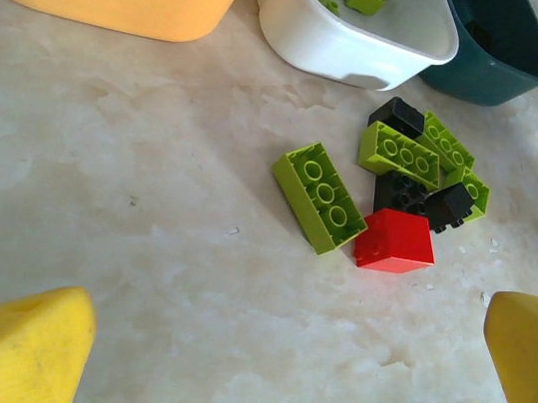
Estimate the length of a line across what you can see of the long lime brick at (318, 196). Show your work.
True size: about 3.7 cm
Opposite edges: (293, 211), (343, 183)
Apparent size = sqrt((343 - 293)^2 + (211 - 183)^2) = 57 px
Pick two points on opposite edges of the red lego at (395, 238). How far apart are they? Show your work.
True size: about 3.9 cm
Opposite edges: (391, 271), (400, 212)
Apparent size = sqrt((400 - 391)^2 + (271 - 212)^2) = 60 px
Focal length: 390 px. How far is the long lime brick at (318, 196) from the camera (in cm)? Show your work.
Distance from the camera = focal length * true size / apparent size = 390 * 3.7 / 57 = 25.3 cm
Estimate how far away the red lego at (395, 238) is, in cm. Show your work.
Distance from the camera = focal length * true size / apparent size = 390 * 3.9 / 60 = 25.4 cm
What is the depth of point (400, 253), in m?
0.238
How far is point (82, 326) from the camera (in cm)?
8.9
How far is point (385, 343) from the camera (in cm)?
24.5
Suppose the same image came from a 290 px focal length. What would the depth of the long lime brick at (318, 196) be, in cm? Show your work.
Distance from the camera = focal length * true size / apparent size = 290 * 3.7 / 57 = 18.8 cm
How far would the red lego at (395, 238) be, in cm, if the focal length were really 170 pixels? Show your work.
Distance from the camera = focal length * true size / apparent size = 170 * 3.9 / 60 = 11.1 cm
